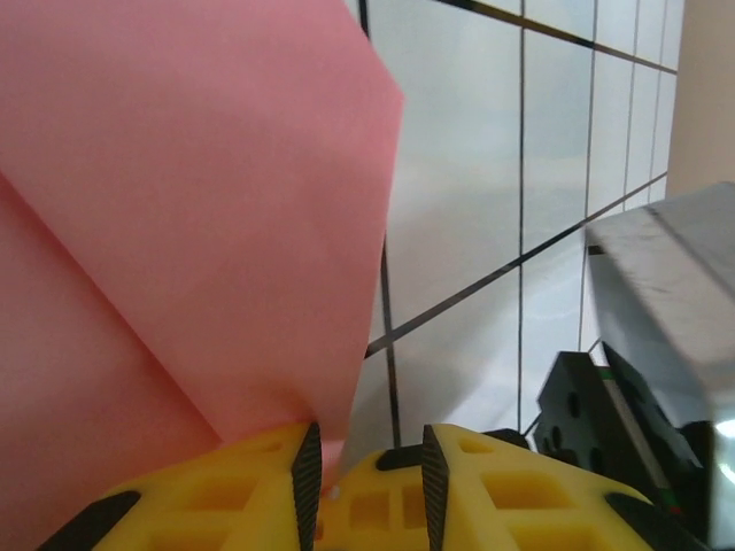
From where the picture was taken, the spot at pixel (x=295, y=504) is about 2.8 inches away.
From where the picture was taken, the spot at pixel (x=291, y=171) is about 4.0 inches away.
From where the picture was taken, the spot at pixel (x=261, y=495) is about 2.5 inches away.
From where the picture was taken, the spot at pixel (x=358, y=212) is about 4.7 inches away.
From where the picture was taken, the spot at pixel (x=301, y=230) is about 4.1 inches away.
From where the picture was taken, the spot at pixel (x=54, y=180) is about 2.7 inches away.
